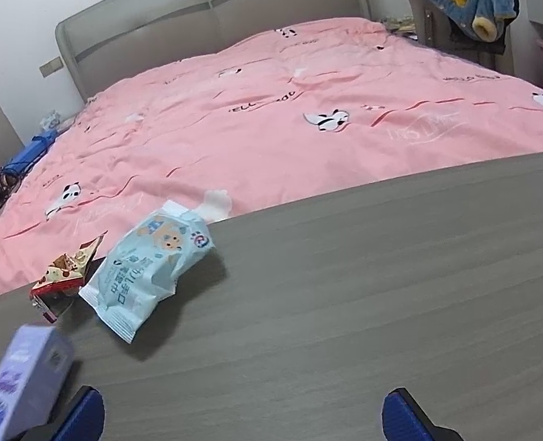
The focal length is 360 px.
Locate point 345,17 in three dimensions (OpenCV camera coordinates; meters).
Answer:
(0.430, -1.181, 1.816)

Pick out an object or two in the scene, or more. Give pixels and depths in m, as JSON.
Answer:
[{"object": "packet", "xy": [156, 268], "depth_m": 0.236}, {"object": "wrapper", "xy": [65, 277], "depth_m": 0.256}]

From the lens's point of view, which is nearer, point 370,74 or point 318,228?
point 318,228

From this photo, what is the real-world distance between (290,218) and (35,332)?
221mm

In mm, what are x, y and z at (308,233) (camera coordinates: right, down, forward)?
(29, 10, 286)

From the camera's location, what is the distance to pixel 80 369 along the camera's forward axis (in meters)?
0.225

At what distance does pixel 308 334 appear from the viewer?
8.28 inches

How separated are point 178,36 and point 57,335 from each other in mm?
2098

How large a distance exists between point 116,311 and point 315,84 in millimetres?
795

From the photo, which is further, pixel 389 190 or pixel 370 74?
pixel 370 74

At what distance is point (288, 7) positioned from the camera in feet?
6.237

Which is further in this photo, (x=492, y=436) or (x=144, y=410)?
(x=144, y=410)

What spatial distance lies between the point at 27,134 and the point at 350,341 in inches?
108.31

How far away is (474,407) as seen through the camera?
147 mm

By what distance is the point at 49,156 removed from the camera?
3.776ft

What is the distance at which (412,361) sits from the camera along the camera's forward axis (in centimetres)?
17.8

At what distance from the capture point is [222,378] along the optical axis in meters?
0.197

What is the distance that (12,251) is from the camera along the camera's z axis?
22.58 inches
